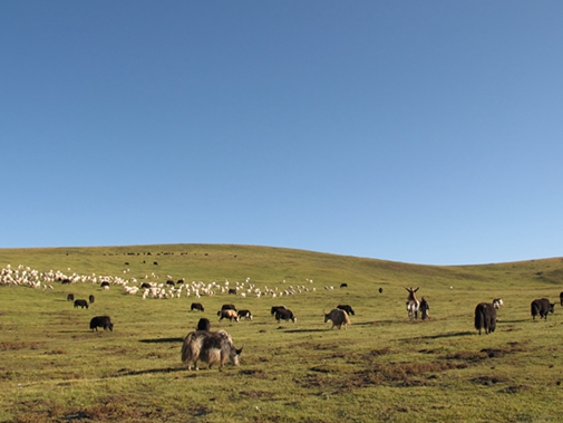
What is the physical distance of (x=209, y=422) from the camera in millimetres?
12619

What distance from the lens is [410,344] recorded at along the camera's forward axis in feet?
79.0

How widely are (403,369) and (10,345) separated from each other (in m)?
22.4

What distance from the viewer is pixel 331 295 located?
217 ft

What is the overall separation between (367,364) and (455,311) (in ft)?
87.6

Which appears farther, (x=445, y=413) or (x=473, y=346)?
(x=473, y=346)

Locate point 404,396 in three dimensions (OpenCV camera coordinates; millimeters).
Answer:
(3384, 5128, 14361)

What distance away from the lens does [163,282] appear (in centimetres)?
7682

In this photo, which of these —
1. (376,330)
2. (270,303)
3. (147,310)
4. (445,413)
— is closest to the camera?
(445,413)

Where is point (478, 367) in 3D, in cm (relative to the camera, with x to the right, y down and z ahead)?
(677, 538, 1788)

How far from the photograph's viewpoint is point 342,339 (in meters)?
27.4

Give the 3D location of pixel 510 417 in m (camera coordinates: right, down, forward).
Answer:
(5.24, 4.74, 11.95)

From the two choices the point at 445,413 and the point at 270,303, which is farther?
the point at 270,303

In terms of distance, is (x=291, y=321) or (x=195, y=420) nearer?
(x=195, y=420)

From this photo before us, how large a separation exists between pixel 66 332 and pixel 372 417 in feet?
99.9

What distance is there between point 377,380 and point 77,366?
1304cm

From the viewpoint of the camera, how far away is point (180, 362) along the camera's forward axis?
2265 centimetres

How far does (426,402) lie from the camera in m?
13.7

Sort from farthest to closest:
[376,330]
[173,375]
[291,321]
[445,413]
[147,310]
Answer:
[147,310]
[291,321]
[376,330]
[173,375]
[445,413]

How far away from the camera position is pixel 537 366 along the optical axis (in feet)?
57.2

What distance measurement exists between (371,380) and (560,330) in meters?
14.2

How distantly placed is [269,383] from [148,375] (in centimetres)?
486

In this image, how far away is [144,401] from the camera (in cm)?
1496
